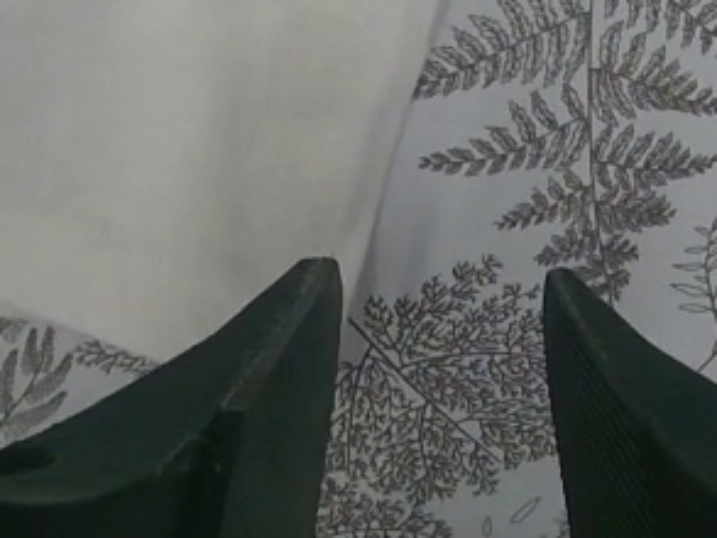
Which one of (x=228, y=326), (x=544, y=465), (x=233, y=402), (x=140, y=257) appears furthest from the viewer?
(x=544, y=465)

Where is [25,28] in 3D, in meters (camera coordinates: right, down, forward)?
(-0.061, -0.045, 0.179)

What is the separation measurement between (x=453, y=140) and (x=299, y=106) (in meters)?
0.031

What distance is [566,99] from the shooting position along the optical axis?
0.186 meters

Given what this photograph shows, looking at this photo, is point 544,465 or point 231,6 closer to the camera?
point 231,6

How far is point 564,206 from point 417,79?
0.041m

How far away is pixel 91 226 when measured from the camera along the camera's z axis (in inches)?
7.73

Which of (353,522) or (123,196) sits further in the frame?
(353,522)

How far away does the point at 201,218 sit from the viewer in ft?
0.643

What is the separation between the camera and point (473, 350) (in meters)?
0.211

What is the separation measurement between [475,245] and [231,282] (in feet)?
0.168

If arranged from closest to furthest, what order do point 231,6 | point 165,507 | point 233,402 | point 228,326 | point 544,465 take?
point 165,507 < point 233,402 < point 228,326 < point 231,6 < point 544,465

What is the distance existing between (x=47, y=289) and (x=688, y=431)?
0.498 ft

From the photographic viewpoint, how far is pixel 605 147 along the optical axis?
0.191 metres

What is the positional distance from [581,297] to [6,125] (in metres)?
0.118

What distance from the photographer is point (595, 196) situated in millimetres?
195

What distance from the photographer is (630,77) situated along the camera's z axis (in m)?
0.184

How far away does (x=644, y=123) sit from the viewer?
188mm

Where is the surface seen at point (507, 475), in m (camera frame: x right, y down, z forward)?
(0.035, 0.047, 0.226)

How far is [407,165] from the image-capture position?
19.2cm

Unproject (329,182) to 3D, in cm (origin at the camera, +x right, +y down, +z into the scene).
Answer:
(-0.6, -1.8, 19.3)

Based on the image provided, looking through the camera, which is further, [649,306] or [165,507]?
[649,306]
